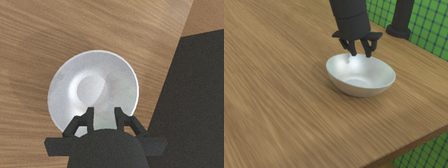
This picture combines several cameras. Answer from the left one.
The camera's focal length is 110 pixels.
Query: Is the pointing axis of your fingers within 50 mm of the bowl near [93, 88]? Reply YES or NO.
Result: YES
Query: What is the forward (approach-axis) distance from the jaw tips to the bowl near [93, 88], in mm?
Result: 79
